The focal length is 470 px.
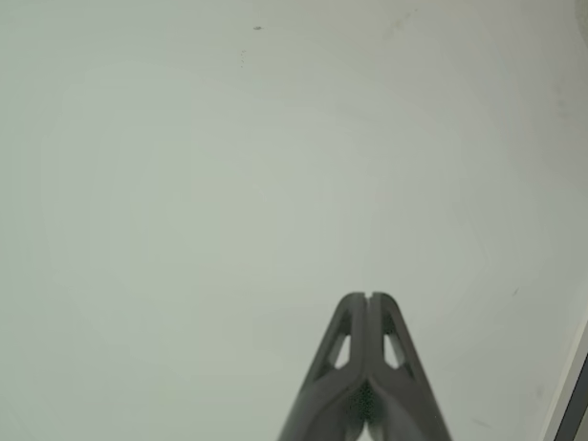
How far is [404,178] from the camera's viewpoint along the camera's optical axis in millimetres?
642

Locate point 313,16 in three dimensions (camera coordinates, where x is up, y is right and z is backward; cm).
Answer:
(23.8, 2.4, -58.2)

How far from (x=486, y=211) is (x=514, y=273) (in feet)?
0.383

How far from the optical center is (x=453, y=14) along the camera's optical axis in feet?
1.854

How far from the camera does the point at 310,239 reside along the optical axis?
68.7 centimetres

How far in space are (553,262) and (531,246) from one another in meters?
0.049

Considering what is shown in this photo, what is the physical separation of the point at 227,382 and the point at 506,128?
0.591 meters

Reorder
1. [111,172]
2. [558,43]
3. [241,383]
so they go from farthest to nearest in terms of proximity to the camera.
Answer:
[241,383], [111,172], [558,43]

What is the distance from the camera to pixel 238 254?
0.705 metres

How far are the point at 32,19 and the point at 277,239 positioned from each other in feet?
1.263

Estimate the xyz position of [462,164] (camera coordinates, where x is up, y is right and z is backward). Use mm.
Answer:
(80, 229, -628)

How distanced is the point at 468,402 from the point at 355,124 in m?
0.528

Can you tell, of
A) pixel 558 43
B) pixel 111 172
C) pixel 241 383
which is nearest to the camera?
pixel 558 43

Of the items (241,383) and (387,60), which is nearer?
(387,60)

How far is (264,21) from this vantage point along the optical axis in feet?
1.936

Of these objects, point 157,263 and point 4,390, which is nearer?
point 157,263

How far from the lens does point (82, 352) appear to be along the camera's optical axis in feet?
2.591

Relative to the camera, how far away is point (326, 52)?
23.41 inches

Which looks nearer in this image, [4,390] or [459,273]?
[459,273]

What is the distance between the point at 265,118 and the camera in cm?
63.0

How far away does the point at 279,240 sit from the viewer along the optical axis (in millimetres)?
691

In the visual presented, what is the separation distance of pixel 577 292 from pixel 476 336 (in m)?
0.176

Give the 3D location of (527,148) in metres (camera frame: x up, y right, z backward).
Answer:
(0.101, 0.316, -0.612)
